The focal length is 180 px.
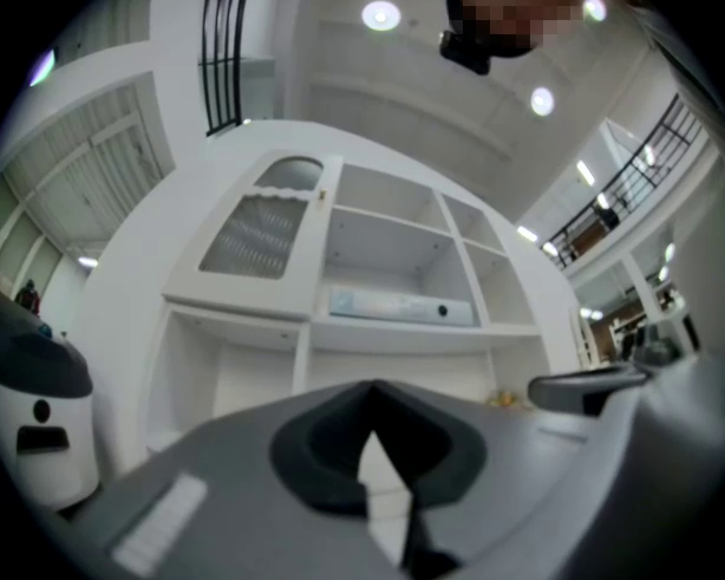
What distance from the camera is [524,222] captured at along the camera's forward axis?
442.4 cm

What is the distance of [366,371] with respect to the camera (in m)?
0.492

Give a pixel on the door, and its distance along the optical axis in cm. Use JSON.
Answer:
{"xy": [260, 238], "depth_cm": 34.0}

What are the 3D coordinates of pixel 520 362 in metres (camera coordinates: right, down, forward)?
(0.566, 0.260, 0.481)

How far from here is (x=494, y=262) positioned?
0.614 meters

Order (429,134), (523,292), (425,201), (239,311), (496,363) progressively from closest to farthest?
(239,311) → (523,292) → (496,363) → (425,201) → (429,134)

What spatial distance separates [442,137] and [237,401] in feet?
19.007

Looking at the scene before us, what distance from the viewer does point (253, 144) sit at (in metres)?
1.091

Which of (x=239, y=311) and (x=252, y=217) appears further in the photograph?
(x=252, y=217)

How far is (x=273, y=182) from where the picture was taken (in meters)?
0.447

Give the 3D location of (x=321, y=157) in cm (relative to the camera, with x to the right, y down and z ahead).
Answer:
(-15.6, -49.6, 57.5)

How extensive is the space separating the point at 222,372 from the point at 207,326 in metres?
0.187

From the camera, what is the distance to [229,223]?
341 millimetres

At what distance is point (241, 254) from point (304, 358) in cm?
23.5

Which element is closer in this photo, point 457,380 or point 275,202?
point 275,202

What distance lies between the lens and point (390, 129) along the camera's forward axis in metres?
3.454

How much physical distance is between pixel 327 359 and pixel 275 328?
0.802ft

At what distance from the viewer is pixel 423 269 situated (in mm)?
681
